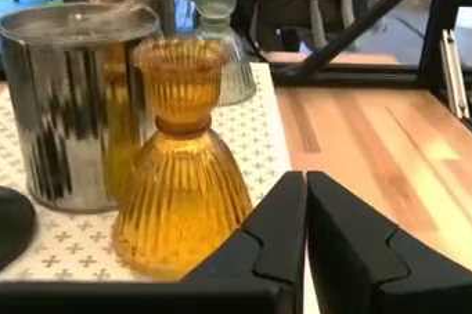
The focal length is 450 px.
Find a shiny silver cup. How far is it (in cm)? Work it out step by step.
Position in the image: (83, 119)
Edge pixels: (79, 3), (79, 212)
Size in pixels = 212 - 3 = 209 px
Physical size ≈ 10.8 cm
Depth = focal length * physical size / size in pixels = 450 * 10.8 / 209 = 23.3 cm
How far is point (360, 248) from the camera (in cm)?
6.8
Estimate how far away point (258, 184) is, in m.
0.286
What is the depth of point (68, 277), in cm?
20.0
